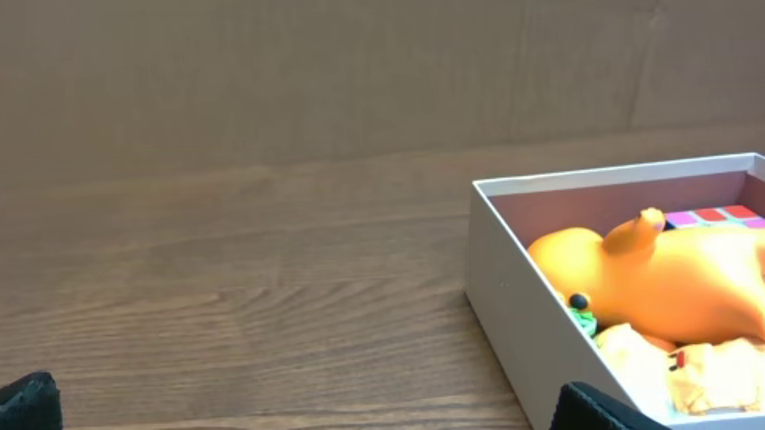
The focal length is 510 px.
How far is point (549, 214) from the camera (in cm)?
34.2
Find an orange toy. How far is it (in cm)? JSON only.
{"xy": [673, 281], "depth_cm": 26.5}
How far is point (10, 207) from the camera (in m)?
0.579
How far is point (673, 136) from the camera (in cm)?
57.7
